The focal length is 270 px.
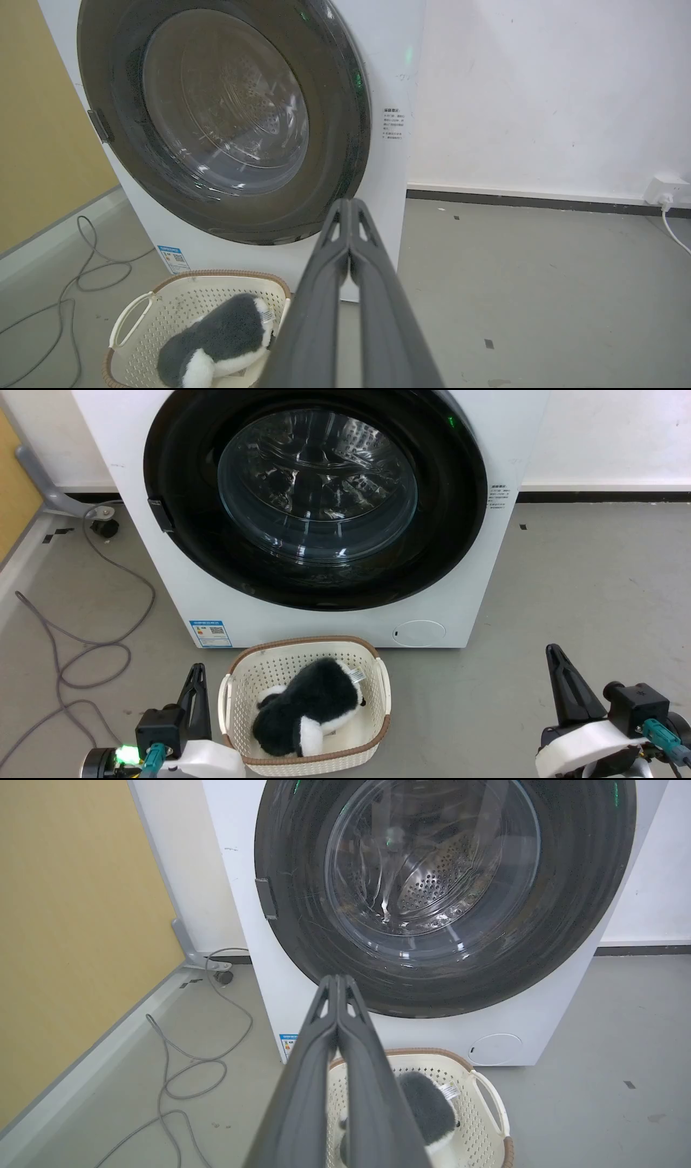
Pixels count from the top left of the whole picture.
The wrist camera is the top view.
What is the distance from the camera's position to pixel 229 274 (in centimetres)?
57.8

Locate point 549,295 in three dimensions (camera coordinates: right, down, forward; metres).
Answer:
(0.532, 0.270, 0.662)

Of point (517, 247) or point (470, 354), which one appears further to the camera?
point (517, 247)

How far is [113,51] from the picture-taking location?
39.4 centimetres

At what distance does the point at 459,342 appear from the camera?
1.908 ft

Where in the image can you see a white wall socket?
(665, 189)

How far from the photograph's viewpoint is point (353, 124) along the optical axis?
0.355 m

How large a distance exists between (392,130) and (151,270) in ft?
2.795

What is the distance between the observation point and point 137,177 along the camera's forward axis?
510mm

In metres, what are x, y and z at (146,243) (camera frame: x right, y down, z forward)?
(-0.689, 0.181, 0.910)

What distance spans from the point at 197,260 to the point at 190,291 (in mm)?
97

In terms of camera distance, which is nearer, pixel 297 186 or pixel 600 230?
pixel 297 186

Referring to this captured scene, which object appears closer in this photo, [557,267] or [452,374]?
[452,374]

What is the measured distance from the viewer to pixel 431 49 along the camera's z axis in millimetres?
776

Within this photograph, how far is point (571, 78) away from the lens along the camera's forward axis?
0.741 meters

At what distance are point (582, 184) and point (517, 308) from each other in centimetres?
57.3

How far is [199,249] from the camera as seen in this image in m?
0.644

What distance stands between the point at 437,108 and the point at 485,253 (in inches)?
19.07
